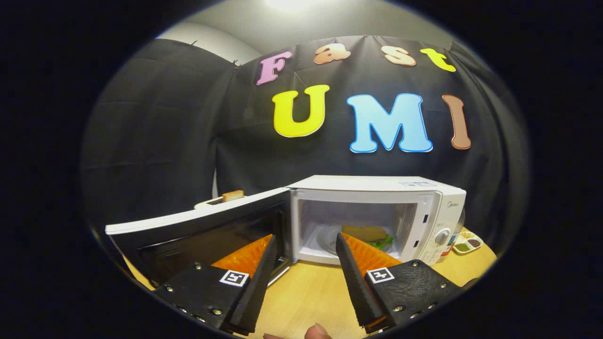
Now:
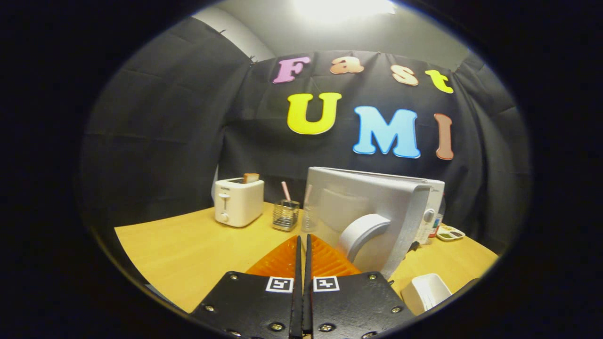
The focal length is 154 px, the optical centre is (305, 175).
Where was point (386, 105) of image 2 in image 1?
[383, 91]
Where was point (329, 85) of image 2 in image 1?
[315, 77]
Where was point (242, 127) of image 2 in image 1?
[232, 137]
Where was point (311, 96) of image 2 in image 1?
[296, 92]
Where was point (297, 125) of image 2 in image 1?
[284, 128]
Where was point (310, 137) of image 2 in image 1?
[301, 139]
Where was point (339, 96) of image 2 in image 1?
[326, 88]
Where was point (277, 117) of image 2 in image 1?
[264, 121]
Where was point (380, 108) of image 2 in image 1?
[377, 96]
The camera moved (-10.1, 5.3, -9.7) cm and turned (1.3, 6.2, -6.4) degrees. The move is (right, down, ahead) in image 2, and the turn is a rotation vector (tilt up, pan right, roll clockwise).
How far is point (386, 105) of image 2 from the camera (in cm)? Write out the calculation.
In image 1: (383, 91)
Lens distortion: too large to triangulate
Depth ≈ 66.3 cm
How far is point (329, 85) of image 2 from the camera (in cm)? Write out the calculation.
In image 1: (315, 77)
Lens distortion: too large to triangulate
Depth ≈ 76.9 cm
